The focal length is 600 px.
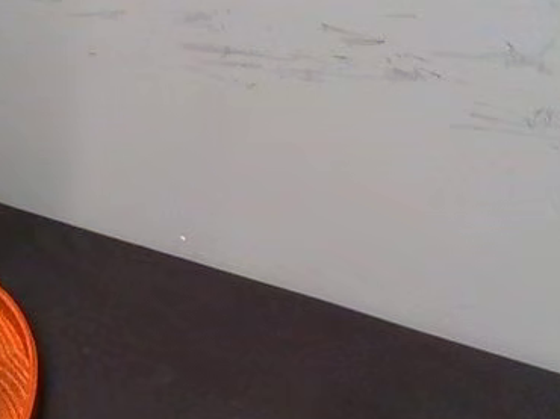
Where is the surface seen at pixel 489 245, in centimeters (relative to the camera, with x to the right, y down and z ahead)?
(13.3, 2.4, 38.9)

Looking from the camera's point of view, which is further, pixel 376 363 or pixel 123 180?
pixel 123 180

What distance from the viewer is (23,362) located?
1.047ft

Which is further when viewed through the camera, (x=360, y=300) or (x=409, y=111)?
(x=360, y=300)

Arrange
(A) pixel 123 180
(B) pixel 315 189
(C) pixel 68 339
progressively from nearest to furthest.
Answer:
(C) pixel 68 339, (B) pixel 315 189, (A) pixel 123 180

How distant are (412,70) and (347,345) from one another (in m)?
0.175

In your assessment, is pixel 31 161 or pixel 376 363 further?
pixel 31 161

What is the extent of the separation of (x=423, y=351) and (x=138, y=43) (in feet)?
0.942

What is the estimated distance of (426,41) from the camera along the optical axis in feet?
1.198

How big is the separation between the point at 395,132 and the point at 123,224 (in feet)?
0.754

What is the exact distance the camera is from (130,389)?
0.318 meters

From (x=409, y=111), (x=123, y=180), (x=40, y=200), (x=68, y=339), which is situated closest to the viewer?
(x=68, y=339)

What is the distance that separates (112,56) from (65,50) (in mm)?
41

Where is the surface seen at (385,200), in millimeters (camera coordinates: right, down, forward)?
(69, -5, 403)

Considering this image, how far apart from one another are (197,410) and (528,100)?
25.5 cm

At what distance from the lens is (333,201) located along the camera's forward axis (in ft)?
1.361

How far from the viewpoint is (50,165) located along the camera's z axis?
0.488 meters

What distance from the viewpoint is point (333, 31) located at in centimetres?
38.0

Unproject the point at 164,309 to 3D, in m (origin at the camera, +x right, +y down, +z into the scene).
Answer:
(-0.079, 0.068, 0.396)

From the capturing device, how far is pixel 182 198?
1.491ft

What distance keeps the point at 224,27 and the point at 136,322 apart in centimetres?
20.1

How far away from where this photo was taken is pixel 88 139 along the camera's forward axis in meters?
0.466

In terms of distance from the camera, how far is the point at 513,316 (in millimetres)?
397
